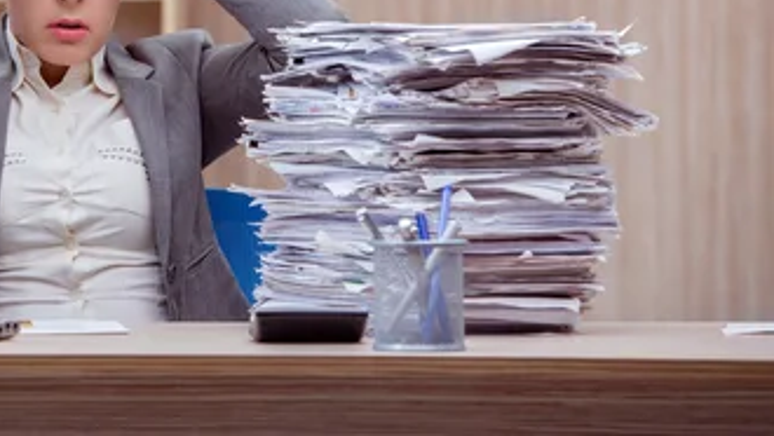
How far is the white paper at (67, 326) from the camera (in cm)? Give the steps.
Edges: (20, 326), (126, 326)
True size ≈ 11.9 cm
Size in pixels = 126 − 20 = 106 px
Focal length ≈ 3290 px
Depth = focal length × true size ÷ size in pixels = 3290 × 11.9 ÷ 106 = 369.3 cm
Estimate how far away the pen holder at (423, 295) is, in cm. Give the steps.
Edges: (417, 240), (417, 351)
True size ≈ 11.5 cm
Size in pixels = 351 − 240 = 111 px
Depth = focal length × true size ÷ size in pixels = 3290 × 11.5 ÷ 111 = 340.9 cm
